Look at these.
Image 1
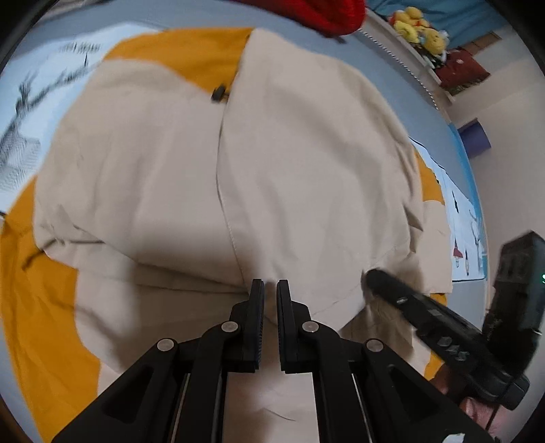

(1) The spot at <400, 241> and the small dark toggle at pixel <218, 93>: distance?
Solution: 226 millimetres.
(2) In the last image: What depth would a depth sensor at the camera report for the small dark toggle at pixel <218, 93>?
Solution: 155 millimetres.
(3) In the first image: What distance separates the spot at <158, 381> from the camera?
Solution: 45 millimetres.
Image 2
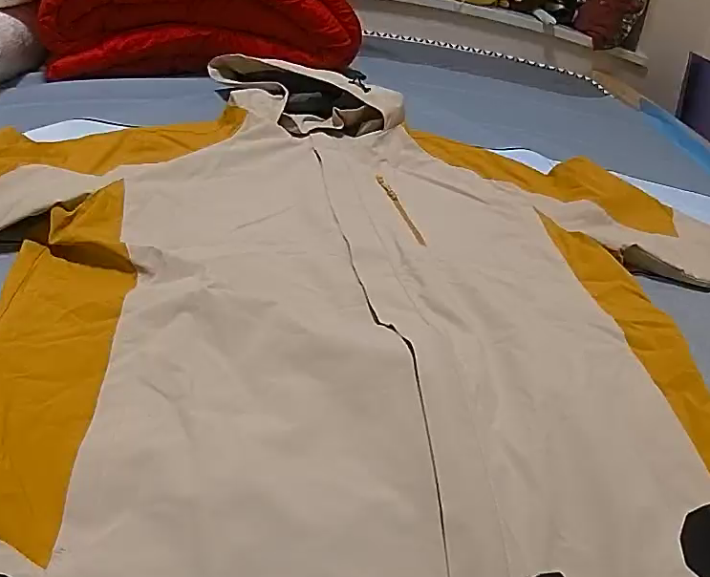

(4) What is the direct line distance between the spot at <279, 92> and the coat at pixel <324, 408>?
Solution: 557 millimetres.
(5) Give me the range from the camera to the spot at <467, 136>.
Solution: 883 millimetres.
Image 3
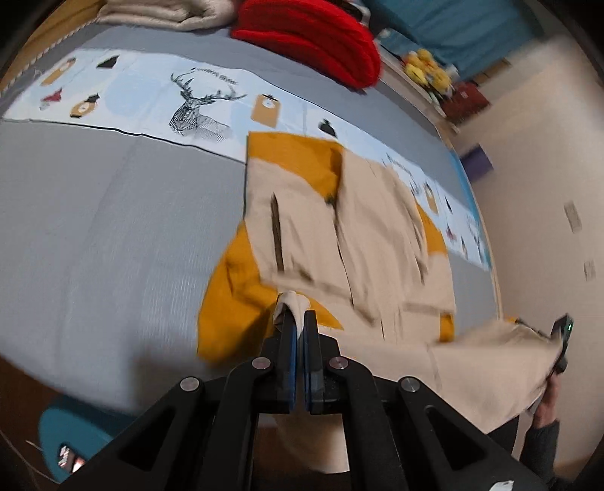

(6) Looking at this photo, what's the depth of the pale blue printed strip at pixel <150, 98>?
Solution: 294 millimetres.
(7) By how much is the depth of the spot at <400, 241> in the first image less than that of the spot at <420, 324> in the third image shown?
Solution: 243 millimetres.
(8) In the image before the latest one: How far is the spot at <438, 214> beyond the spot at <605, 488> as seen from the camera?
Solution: 283 millimetres.
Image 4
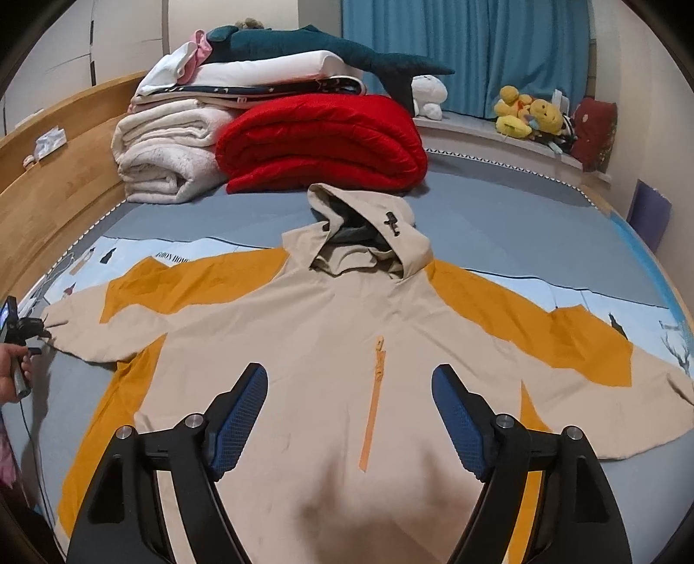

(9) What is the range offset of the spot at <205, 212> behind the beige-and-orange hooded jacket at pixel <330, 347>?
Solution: 314 millimetres.
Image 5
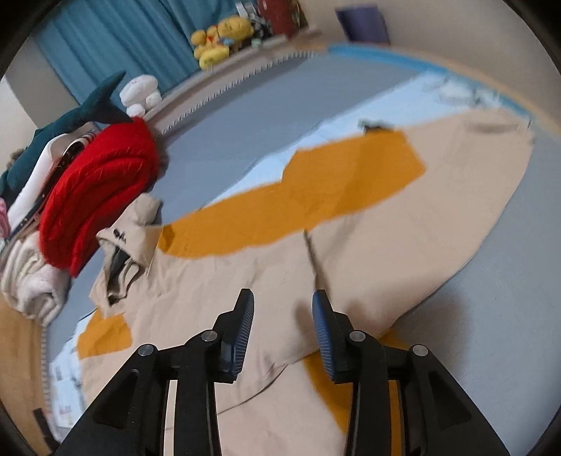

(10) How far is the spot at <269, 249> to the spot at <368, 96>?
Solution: 394 millimetres.
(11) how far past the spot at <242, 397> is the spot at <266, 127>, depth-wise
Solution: 265 millimetres.
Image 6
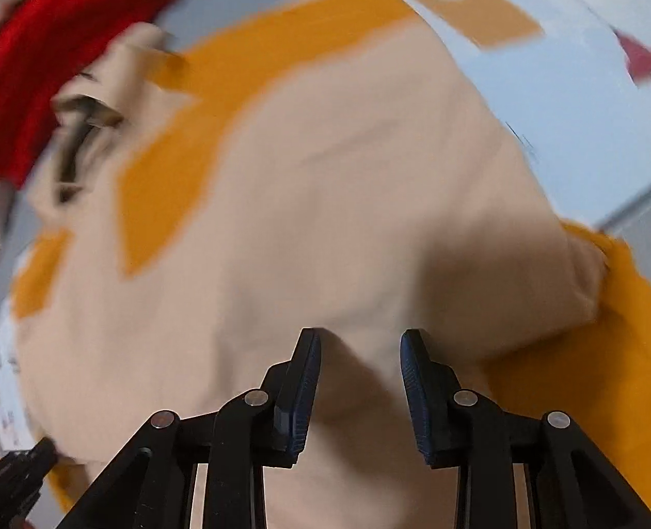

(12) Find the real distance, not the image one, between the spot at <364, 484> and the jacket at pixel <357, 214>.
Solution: 116 millimetres.
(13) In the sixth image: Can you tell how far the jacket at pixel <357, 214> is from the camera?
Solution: 128 millimetres.
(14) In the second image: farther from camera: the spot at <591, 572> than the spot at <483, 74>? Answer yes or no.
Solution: No.
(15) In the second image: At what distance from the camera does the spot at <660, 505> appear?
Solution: 341 millimetres.
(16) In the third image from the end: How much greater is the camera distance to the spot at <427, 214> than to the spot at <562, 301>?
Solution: 202 millimetres.
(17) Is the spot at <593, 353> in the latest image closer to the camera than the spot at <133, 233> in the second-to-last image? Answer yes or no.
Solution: Yes.
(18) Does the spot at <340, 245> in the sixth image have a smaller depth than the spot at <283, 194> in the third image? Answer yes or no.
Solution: Yes.
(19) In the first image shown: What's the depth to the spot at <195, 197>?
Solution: 138 millimetres.
